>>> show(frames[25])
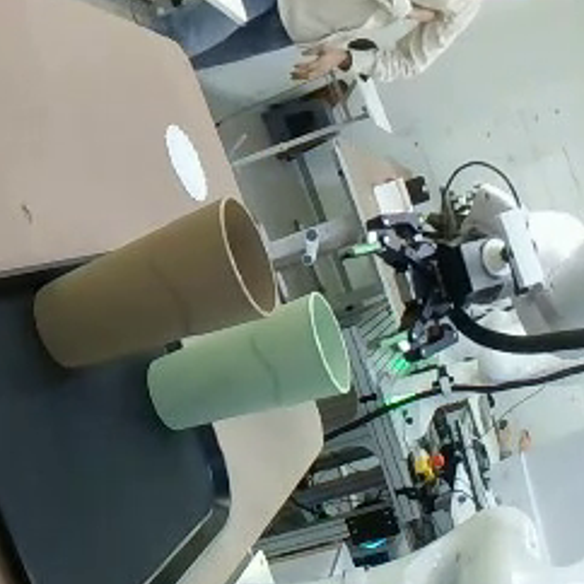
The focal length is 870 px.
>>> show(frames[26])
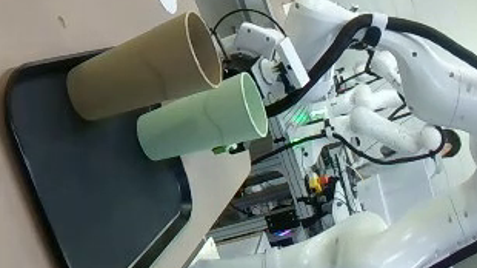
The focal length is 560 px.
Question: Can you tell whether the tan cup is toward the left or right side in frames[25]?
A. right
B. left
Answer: B

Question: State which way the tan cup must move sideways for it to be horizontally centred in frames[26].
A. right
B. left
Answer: A

